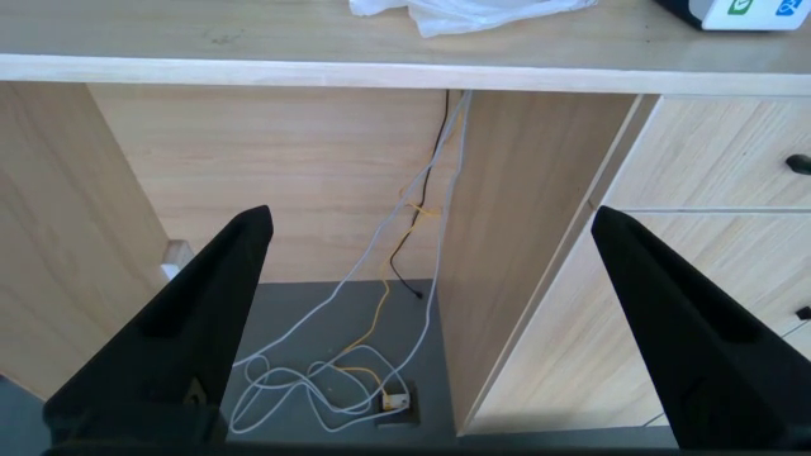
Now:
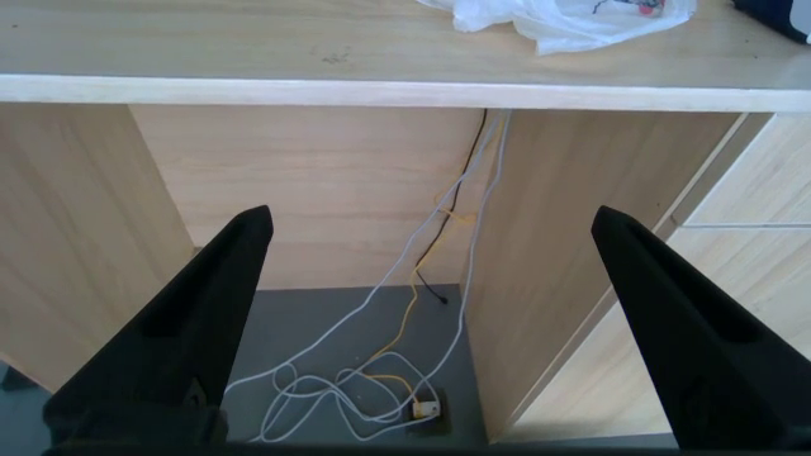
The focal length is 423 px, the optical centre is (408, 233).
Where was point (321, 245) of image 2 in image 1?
[294, 238]
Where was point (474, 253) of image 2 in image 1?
[445, 247]
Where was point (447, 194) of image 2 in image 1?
[411, 187]
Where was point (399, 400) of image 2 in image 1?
[369, 393]
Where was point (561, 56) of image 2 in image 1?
[450, 37]
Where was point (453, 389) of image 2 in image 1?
[422, 382]
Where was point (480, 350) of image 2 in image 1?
[450, 343]
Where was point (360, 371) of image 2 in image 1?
[332, 364]
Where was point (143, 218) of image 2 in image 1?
[110, 209]
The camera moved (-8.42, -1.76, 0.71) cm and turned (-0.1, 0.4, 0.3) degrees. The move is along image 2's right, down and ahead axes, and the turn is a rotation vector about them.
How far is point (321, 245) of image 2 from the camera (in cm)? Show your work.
Same point in image 1: (294, 238)
Lens distortion: small
Corrected for the turn = (294, 238) rotated by (0.1, -0.4, -0.3) degrees = (291, 238)
Parallax in x = 291 - 321 = -30 px
Pixels from centre = 291 - 408 = -117 px
Depth = (focal length * move right - pixels from centre * move ahead) / parallax = (423 * (-8.42) - (-117) * 0.71) / (-30) = (-3561.66 - (-83.07)) / (-30) = -3478.59 / (-30) = 116.0 cm
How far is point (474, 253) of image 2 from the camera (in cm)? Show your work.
Same point in image 1: (445, 247)
Lens distortion: small
Corrected for the turn = (445, 247) rotated by (0.1, -0.4, -0.3) degrees = (442, 246)
Parallax in x = 442 - 474 = -32 px
Pixels from centre = 442 - 408 = 34 px
Depth = (focal length * move right - pixels from centre * move ahead) / parallax = (423 * (-8.42) - 34 * 0.71) / (-32) = (-3561.66 - 24.14) / (-32) = -3585.8 / (-32) = 112.1 cm
